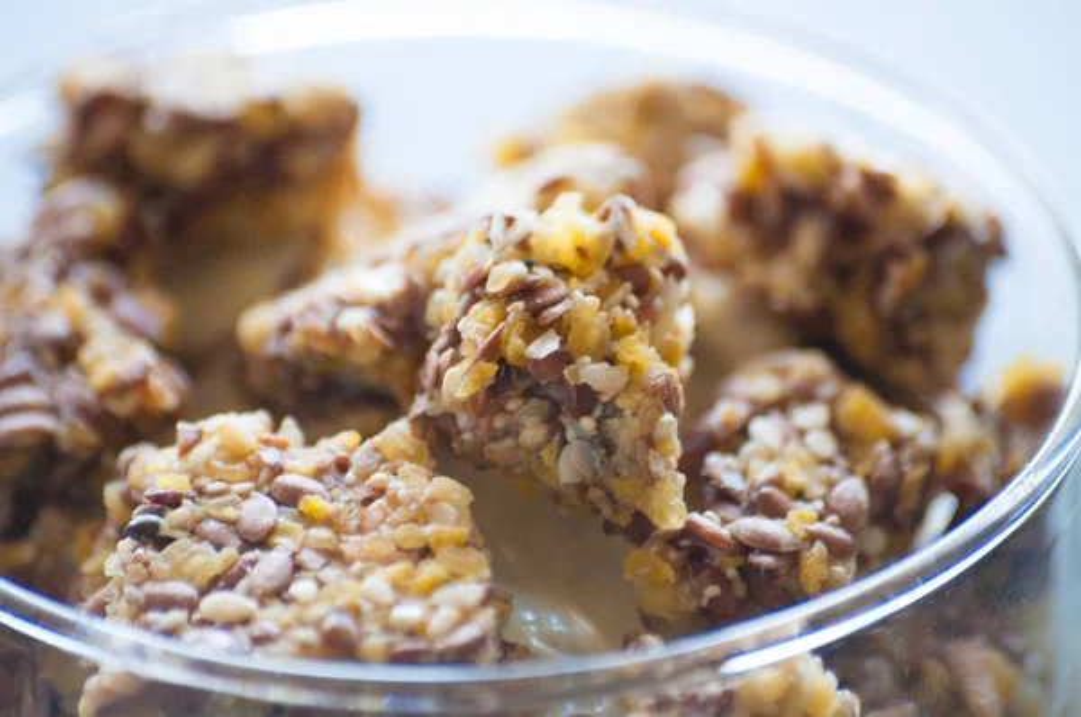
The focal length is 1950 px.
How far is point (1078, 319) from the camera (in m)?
0.14
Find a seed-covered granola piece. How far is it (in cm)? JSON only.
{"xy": [827, 483], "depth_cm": 12.6}
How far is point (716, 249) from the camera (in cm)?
15.1
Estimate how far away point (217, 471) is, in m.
0.12
